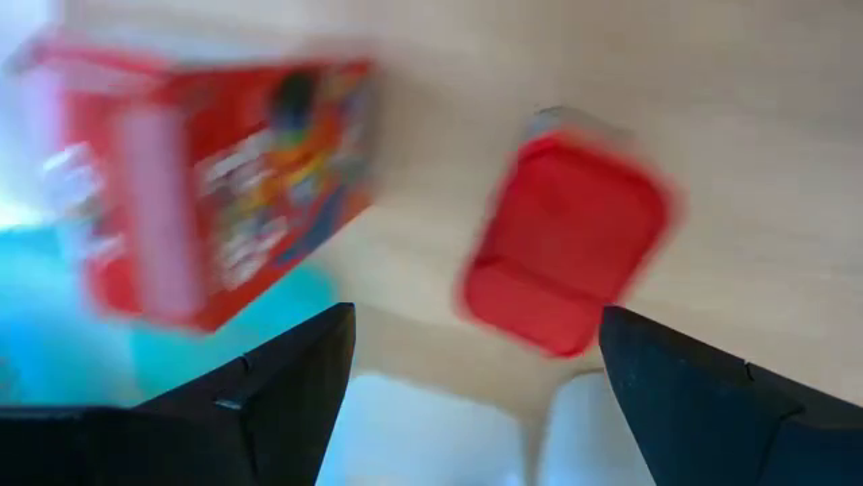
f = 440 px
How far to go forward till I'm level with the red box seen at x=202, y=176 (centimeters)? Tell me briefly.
I'd say 1.4 centimetres.
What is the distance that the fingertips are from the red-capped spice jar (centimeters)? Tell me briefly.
approx 3.7 centimetres
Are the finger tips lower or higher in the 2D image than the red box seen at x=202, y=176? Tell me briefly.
In the 2D image, the finger tips appear lower than the red box seen at x=202, y=176.
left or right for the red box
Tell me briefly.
Left for the red box.
